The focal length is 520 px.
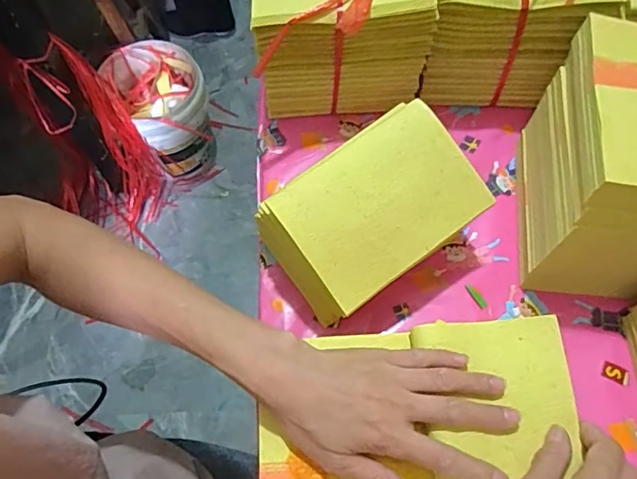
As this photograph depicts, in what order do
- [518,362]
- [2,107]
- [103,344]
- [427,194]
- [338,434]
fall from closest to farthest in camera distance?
1. [338,434]
2. [518,362]
3. [427,194]
4. [103,344]
5. [2,107]

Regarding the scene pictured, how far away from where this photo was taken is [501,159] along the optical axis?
54.7 centimetres

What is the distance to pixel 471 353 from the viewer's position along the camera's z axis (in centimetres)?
39.3

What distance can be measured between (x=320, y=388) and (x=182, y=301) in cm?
11.4

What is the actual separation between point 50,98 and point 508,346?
1.104m

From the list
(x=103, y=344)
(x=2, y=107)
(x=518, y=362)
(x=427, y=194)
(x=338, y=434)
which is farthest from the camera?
(x=2, y=107)

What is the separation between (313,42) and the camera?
47.5 cm

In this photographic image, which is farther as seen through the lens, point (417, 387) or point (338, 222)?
point (338, 222)

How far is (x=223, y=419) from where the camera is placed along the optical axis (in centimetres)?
114.0

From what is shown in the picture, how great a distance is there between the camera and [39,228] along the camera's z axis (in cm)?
35.7

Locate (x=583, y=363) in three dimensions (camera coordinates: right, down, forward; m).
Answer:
(0.234, 0.109, 0.455)

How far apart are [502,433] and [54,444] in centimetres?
30.2

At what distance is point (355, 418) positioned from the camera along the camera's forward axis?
347 millimetres

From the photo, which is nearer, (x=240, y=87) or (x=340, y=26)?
(x=340, y=26)

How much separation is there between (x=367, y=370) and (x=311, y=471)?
0.082m

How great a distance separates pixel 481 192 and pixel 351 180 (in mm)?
112

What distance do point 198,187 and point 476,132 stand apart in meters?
0.980

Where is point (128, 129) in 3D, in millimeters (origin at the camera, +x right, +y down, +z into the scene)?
(-432, -250, 1179)

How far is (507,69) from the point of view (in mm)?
518

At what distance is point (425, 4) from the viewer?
1.473 ft

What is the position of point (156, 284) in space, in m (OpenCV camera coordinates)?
(-0.115, 0.032, 0.368)

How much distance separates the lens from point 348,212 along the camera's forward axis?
419mm

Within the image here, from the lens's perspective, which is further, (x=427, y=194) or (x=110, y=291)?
(x=427, y=194)
